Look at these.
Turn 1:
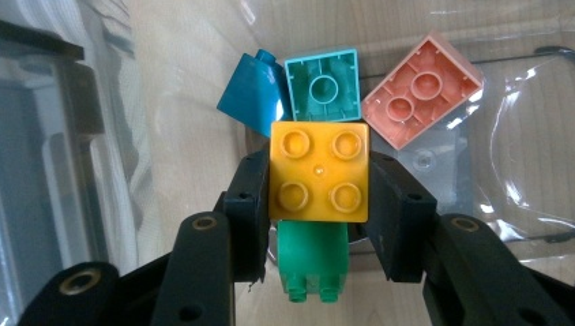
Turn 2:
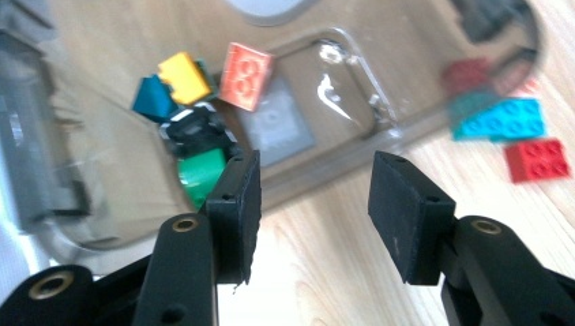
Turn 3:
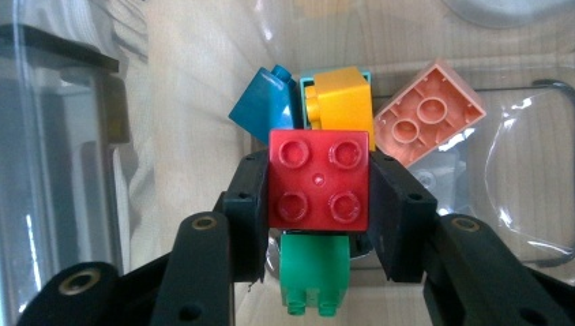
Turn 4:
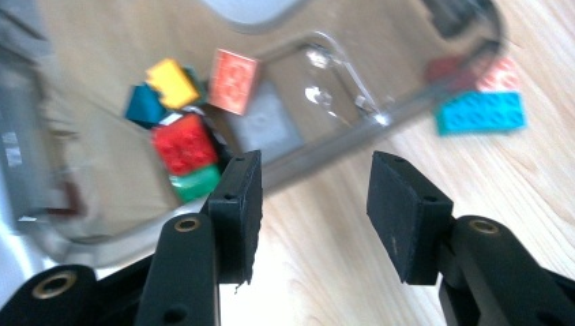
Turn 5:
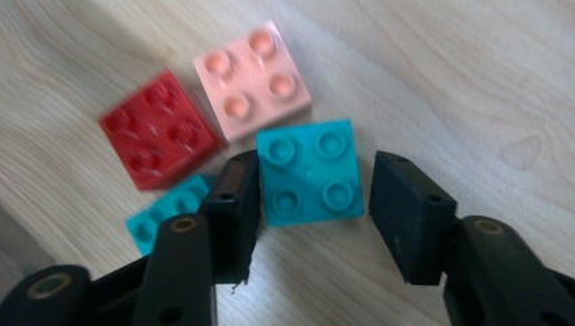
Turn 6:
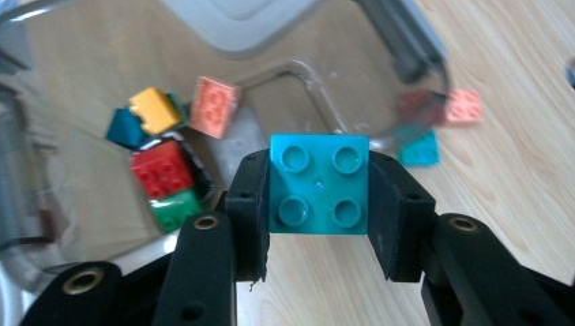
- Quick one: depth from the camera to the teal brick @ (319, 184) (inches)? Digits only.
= 4.1
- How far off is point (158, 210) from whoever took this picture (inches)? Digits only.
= 8.7
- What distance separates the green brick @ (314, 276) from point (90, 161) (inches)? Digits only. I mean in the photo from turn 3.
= 3.9
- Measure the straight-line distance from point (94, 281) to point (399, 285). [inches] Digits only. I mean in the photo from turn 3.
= 6.5
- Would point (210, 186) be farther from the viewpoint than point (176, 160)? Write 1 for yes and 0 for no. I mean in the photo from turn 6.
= 1
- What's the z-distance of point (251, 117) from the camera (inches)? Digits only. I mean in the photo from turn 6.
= 11.3
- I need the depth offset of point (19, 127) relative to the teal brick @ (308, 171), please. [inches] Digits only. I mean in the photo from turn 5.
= 1.6
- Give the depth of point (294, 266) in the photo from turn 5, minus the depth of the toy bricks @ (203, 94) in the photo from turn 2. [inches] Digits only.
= -3.8
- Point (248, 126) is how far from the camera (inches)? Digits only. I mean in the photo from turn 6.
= 11.2
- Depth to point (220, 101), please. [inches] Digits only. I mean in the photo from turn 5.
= 3.9
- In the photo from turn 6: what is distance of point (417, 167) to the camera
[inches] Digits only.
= 10.9
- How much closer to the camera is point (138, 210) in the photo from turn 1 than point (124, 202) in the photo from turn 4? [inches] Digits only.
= 2.8
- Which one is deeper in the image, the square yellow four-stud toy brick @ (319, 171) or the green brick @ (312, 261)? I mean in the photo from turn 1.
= green brick
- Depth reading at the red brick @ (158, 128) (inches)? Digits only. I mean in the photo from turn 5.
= 4.0
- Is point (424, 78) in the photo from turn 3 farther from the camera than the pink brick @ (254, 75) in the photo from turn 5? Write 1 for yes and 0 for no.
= 1
